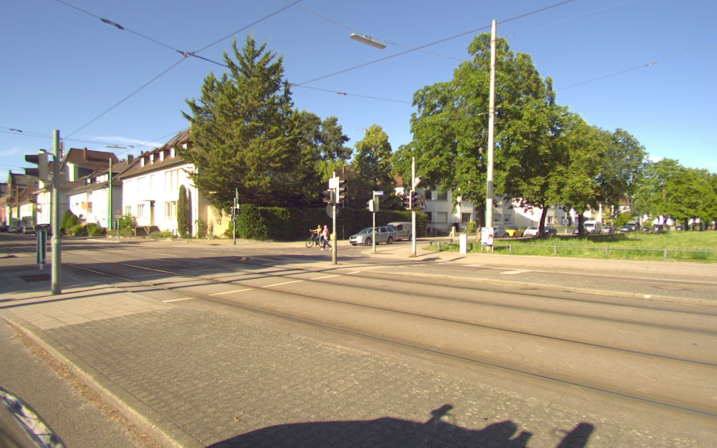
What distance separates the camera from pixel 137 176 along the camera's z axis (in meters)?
48.4

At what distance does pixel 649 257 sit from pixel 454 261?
7555 millimetres

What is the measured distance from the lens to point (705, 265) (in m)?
14.5

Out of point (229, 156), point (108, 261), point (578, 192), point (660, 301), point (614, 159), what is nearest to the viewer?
point (660, 301)

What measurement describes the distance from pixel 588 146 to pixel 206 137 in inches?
1127

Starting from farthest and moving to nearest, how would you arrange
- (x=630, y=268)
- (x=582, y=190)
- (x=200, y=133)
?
(x=200, y=133), (x=582, y=190), (x=630, y=268)

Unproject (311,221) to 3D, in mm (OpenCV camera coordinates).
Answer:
(-4235, -196, 36342)

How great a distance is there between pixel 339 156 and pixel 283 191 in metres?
32.0

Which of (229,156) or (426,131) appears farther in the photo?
(229,156)

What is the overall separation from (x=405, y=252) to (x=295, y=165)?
16513 millimetres

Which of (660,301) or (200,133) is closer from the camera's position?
(660,301)

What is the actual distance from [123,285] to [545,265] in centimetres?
1396

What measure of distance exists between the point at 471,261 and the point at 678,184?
223ft

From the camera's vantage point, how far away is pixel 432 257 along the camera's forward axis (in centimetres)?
1935

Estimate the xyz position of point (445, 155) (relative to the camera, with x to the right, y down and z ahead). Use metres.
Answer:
(5.60, -4.33, 26.32)

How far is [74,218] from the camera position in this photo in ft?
214

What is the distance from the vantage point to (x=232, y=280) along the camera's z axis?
34.9 ft

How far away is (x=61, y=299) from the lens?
7799 millimetres

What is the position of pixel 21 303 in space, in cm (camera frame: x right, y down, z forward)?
(-638, 145, 759)

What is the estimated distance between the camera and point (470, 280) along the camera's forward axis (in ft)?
33.2

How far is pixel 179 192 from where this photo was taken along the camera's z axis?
3767cm

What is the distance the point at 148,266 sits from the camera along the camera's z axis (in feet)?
47.7
